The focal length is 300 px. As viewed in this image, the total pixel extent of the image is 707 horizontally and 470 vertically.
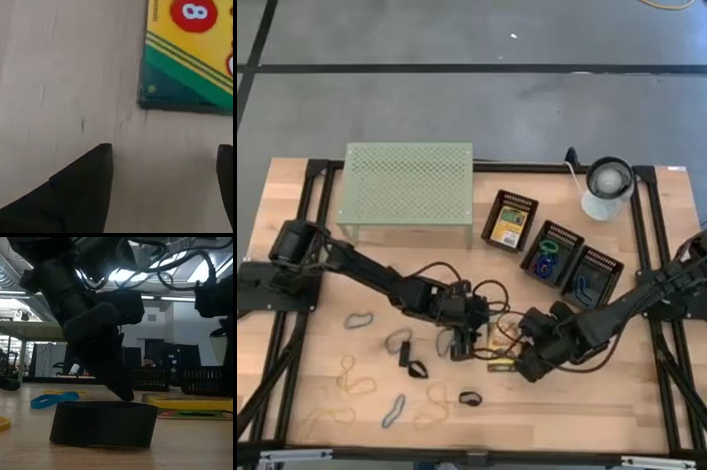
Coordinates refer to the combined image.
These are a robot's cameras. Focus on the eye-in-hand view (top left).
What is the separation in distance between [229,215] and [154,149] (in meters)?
0.033

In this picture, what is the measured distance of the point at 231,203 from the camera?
0.091 meters

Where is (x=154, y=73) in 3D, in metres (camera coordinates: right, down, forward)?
(0.014, -0.016, 0.107)

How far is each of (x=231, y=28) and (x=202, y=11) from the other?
1.3cm

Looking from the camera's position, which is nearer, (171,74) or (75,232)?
(75,232)

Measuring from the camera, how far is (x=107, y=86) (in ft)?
0.368

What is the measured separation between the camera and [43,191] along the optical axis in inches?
2.78

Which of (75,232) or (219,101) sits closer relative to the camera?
(75,232)

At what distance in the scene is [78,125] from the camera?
0.110 metres

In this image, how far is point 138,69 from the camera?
0.113m

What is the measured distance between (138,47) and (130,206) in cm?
5.9

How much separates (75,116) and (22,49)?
0.109 ft

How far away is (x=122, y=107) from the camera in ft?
0.363

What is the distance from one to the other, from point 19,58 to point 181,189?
3.03 inches

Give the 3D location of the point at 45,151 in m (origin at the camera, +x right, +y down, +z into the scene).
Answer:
(-0.025, 0.012, 0.108)

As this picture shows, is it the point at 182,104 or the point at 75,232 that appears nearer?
the point at 75,232

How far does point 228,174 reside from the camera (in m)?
0.093

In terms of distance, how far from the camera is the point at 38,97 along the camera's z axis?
112 mm

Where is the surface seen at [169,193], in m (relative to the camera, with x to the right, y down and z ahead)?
(0.019, 0.027, 0.105)

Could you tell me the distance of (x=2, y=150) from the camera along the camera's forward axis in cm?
10.8
